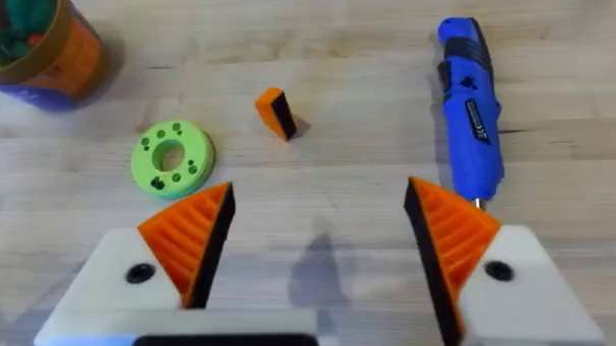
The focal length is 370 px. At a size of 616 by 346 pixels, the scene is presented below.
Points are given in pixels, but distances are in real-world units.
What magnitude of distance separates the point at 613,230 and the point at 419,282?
7.53 inches

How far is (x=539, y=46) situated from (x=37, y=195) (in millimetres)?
606

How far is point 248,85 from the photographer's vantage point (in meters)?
0.449

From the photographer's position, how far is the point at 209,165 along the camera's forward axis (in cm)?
41.3

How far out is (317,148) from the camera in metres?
0.413

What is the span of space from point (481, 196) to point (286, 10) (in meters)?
0.327

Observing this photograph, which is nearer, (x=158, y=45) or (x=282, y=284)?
(x=282, y=284)

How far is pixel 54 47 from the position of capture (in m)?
0.393

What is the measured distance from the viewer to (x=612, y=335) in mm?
325

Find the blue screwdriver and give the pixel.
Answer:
[471, 104]

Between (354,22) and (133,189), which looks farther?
(354,22)

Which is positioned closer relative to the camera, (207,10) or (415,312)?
(415,312)

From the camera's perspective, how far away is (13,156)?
45.8 centimetres

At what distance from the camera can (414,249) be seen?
0.368 m

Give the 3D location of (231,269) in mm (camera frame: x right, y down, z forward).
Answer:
(-78, 99, 383)

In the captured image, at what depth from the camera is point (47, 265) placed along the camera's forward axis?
40.9cm

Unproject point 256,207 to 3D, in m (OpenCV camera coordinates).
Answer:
(-0.056, 0.037, 0.401)

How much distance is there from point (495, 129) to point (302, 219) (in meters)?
0.211
